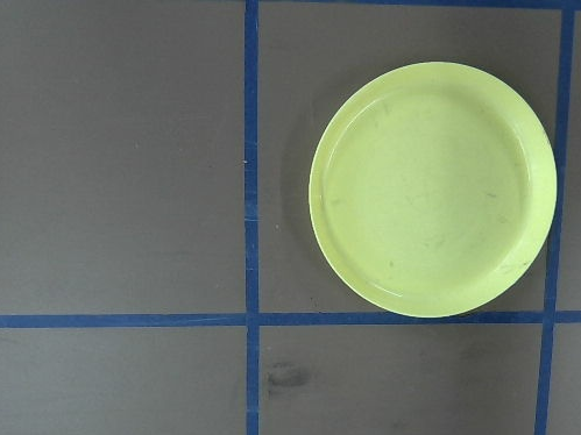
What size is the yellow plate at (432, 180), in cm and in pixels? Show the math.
Physical span ≈ 18.6 cm
Edge pixels: (433, 63), (433, 316)
Span in the image = 316 - 63 = 253 px
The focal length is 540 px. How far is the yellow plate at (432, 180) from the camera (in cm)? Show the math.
Depth = focal length * physical span / span in the image = 540 * 18.6 / 253 = 39.7 cm
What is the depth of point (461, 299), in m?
0.417
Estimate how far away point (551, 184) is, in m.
0.405
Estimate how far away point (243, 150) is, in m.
0.401
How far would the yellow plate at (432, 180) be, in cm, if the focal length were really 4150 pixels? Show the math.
Depth = focal length * physical span / span in the image = 4150 * 18.6 / 253 = 305.1 cm
